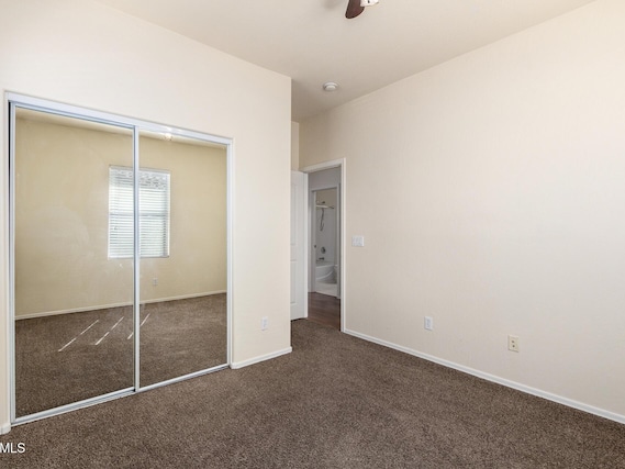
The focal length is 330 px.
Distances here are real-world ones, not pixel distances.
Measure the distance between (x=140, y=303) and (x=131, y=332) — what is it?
0.75ft

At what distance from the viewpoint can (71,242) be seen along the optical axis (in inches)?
88.0

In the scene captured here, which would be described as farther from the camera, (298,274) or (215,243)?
(298,274)

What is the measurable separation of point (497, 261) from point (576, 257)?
0.52 meters

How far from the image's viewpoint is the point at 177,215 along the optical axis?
272 cm

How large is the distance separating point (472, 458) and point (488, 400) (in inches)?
30.5

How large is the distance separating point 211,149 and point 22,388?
2171 mm

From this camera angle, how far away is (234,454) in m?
1.83

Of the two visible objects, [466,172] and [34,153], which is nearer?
[34,153]

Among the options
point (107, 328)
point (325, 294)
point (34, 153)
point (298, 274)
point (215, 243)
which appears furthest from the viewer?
point (325, 294)

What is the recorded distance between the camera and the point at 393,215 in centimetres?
357

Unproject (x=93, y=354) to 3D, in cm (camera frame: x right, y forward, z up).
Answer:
(-164, 239, -90)

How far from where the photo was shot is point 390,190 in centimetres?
360

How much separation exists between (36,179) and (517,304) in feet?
11.9

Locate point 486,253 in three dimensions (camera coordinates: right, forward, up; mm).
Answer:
(1487, 2892, -161)

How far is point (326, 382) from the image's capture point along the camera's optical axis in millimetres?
2728

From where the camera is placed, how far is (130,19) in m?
2.35

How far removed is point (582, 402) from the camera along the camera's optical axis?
2.42 meters

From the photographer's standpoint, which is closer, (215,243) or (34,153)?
(34,153)

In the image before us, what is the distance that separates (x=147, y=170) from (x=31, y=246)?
92 centimetres

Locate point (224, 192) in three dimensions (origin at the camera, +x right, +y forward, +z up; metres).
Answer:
(-0.81, 2.96, 0.38)

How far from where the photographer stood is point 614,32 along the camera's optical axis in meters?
2.29

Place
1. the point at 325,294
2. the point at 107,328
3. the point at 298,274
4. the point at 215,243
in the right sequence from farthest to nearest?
the point at 325,294, the point at 298,274, the point at 215,243, the point at 107,328
